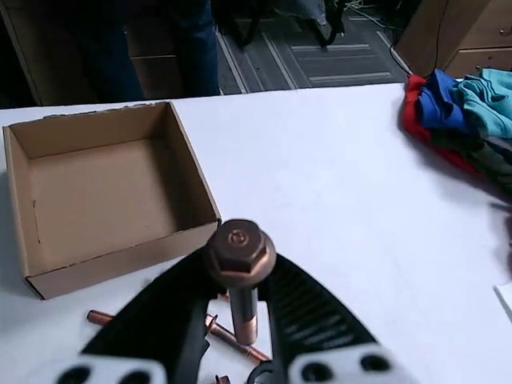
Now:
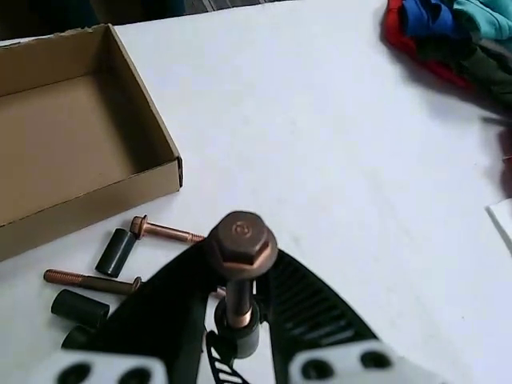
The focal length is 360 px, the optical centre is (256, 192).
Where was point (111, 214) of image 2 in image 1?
[151, 264]
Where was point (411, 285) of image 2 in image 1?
[422, 358]
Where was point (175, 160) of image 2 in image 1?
[216, 221]
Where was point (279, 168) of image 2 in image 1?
[302, 234]
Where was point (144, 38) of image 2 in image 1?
[192, 111]
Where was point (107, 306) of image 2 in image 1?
hidden
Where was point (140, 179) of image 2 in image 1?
[182, 236]
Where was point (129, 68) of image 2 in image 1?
[182, 138]
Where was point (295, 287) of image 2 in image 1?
on the gripper
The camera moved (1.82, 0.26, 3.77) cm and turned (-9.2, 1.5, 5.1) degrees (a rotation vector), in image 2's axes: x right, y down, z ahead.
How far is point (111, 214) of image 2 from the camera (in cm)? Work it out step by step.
Match in image 1: (151, 264)
Lens distortion: small
With the camera's turn undone = (151, 264) rotated by (9.2, -1.5, -5.1) degrees = (147, 215)
Disparity in x = 147 − 111 = 36 px
Pixels from centre = 147 − 256 = -109 px
Depth = (focal length × move right − pixels from centre × move ahead) ÷ disparity = (360 × 1.82 − (-109) × 3.77) ÷ 36 = (655.2 − (-410.93)) ÷ 36 = 1066.13 ÷ 36 = 29.6 cm
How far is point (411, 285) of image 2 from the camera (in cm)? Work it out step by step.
Match in image 1: (422, 358)
Lens distortion: small
With the camera's turn undone = (422, 358) rotated by (9.2, -1.5, -5.1) degrees = (413, 277)
Disparity in y = 277 − 285 = -8 px, too small to triangulate
Depth ≈ 31.8 cm
